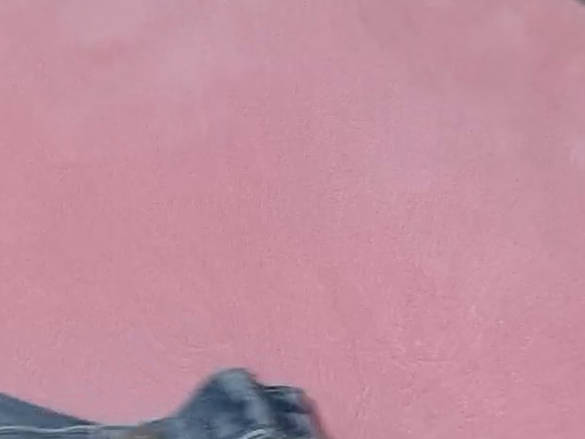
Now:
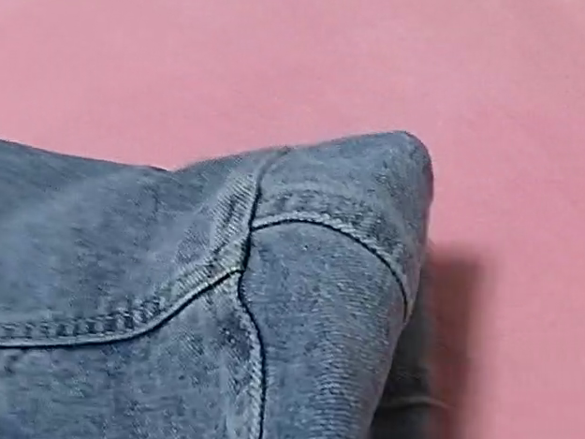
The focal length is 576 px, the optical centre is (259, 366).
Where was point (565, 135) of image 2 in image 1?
out of view
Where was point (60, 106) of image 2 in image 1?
[11, 224]
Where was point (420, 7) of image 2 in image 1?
[434, 153]
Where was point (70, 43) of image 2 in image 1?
[16, 128]
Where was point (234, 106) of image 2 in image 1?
[236, 273]
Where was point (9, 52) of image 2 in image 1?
out of view
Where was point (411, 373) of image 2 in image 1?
out of view
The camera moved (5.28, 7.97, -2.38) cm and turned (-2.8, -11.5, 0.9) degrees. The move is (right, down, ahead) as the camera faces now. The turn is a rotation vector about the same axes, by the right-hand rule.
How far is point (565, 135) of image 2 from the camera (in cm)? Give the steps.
Match in image 1: out of view, so can't triangulate
Estimated depth ≈ 20.0 cm
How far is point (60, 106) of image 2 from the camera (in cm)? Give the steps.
Match in image 1: (11, 224)
Lens distortion: too large to triangulate
Estimated depth ≈ 33.8 cm
